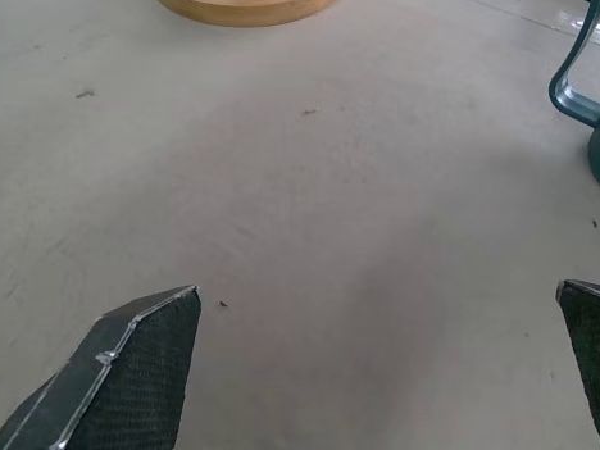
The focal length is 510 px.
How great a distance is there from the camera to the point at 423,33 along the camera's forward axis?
0.289m

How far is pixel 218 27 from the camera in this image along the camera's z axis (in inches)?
11.62

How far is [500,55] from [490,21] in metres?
0.037

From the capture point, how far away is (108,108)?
249mm

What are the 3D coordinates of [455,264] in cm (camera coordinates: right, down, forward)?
(5.9, 1.5, 18.8)

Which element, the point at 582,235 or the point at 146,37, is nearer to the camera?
the point at 582,235

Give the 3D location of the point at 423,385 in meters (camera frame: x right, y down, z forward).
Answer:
(0.040, 0.051, 0.158)

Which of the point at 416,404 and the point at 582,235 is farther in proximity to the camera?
the point at 582,235

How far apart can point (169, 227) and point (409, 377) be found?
10.8cm

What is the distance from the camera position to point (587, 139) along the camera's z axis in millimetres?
231

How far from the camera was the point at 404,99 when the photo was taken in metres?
0.252

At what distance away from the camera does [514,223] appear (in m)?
0.200

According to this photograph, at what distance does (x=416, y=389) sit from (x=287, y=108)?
0.148 metres

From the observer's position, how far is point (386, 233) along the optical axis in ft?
0.651

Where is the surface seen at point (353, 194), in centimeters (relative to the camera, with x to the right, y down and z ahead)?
(2.2, -1.3, 21.2)

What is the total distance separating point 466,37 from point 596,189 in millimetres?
122

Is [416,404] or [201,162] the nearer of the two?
[416,404]

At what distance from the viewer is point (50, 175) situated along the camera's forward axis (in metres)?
0.222

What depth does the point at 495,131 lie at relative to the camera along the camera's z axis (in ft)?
0.770

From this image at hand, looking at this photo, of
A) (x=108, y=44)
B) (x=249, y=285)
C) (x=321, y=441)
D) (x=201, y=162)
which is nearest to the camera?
(x=321, y=441)

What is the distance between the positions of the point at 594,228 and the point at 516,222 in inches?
1.26

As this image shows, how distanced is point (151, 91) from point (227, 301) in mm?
130

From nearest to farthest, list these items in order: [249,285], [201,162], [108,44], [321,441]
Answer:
[321,441] → [249,285] → [201,162] → [108,44]
